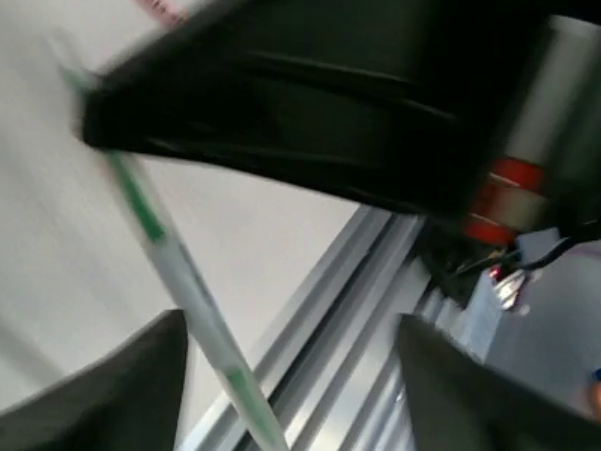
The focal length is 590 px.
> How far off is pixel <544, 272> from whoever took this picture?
Roughly 58.8 centimeters from the viewpoint.
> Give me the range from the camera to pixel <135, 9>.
That's 30.3 centimeters.
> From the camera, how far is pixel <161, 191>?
Maybe 28.9 centimeters.
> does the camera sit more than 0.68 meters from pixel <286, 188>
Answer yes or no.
no
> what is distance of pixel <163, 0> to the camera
Approximately 31.5 centimeters.
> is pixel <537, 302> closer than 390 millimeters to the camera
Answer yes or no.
no
